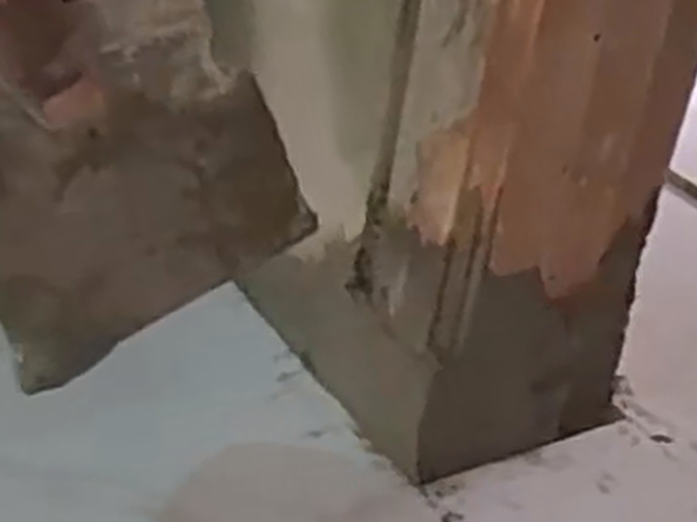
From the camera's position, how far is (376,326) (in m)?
0.48

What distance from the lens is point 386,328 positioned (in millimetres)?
473

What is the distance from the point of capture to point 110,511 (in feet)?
1.47

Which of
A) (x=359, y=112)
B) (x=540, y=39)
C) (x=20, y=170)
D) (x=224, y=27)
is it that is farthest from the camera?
(x=224, y=27)

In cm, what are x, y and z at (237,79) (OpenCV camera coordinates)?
(-3.7, -6.0, 37.1)

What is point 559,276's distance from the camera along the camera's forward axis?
454mm

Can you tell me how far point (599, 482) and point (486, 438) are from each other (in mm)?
54

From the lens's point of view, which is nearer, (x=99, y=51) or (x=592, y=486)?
(x=99, y=51)

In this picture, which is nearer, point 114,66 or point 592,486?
point 114,66

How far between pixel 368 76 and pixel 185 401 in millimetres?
170

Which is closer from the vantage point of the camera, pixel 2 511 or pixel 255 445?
pixel 2 511

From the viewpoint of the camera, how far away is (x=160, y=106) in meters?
0.35

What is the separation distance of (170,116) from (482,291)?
0.15 metres

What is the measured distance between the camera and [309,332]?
53.4cm

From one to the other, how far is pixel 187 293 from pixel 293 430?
0.16m

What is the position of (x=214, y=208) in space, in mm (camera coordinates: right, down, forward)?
(-43, -17, 364)

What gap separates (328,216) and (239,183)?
0.421 ft

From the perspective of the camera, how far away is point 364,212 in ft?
1.55

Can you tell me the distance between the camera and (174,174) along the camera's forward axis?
35.5 cm

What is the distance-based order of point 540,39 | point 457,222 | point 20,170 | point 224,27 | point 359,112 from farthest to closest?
point 224,27
point 359,112
point 457,222
point 540,39
point 20,170

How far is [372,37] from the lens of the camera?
0.45m

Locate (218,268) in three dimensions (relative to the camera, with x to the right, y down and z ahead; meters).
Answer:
(-0.042, 0.002, 0.364)

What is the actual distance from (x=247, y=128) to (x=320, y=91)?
0.12 m
